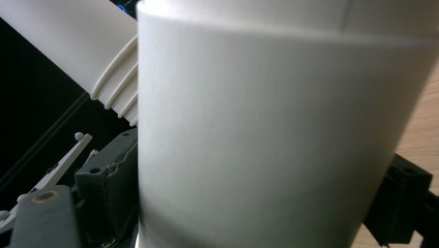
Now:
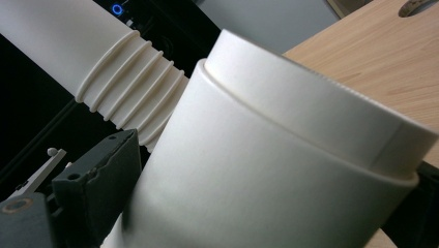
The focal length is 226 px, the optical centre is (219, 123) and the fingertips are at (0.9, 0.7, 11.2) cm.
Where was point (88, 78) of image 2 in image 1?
[103, 75]
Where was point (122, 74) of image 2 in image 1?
[135, 74]
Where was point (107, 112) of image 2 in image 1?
[121, 109]
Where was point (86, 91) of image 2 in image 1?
[101, 89]
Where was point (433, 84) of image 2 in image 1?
out of view
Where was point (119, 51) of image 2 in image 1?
[132, 50]
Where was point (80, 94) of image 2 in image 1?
[95, 92]
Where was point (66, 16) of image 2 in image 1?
[81, 15]
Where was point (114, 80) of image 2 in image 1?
[128, 78]
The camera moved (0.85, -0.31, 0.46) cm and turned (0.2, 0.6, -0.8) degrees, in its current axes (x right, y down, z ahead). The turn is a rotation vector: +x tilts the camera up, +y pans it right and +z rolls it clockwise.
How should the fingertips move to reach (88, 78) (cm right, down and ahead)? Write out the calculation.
Match in image 1: (103, 75)
Lens distortion: small
Corrected for the turn = (103, 75) rotated by (-0.2, -0.6, 0.8) degrees = (101, 74)
Disparity in x = 101 - 88 = 13 px
Pixels from centre = 101 - 219 = -118 px
Depth = (focal length * move right - pixels from centre * move ahead) / disparity = (226 * 0.85 - (-118) * 0.46) / 13 = (192.1 - (-54.28)) / 13 = 246.38 / 13 = 19.0 cm
Right of the camera = (x - centre x) * depth / focal length = (88 - 219) * 19.0 / 226 = -11.0 cm
Down from the camera = (y - centre y) * depth / focal length = (78 - 123) * 19.0 / 226 = -3.8 cm
Offset = (right, down, depth) - fingertips = (-11.0, -3.8, 19.0) - (0.9, 0.7, 11.2) = (-11.9, -4.5, 7.8) cm
Between the fingers? no
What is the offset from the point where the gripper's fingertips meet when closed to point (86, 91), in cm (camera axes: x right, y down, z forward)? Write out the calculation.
Match in image 1: (101, 89)
Lens distortion: small
Corrected for the turn = (101, 89) rotated by (-0.2, -0.6, 0.8) degrees = (99, 88)
Disparity in x = 99 - 86 = 13 px
Pixels from centre = 99 - 219 = -120 px
Depth = (focal length * move right - pixels from centre * move ahead) / disparity = (226 * 0.85 - (-120) * 0.46) / 13 = (192.1 - (-55.2)) / 13 = 247.3 / 13 = 19.0 cm
Right of the camera = (x - centre x) * depth / focal length = (86 - 219) * 19.0 / 226 = -11.2 cm
Down from the camera = (y - centre y) * depth / focal length = (91 - 123) * 19.0 / 226 = -2.7 cm
Offset = (right, down, depth) - fingertips = (-11.2, -2.7, 19.0) - (0.9, 0.7, 11.2) = (-12.1, -3.4, 7.8) cm
Between the fingers? no
